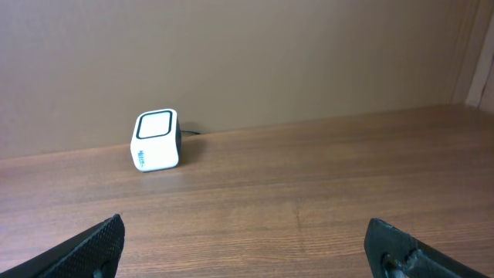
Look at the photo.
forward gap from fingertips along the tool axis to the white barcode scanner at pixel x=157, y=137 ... 374 mm
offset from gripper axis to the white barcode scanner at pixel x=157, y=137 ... left 175 mm; down 132 mm
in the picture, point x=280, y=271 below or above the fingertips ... below
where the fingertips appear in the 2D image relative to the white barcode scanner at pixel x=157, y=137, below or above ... below
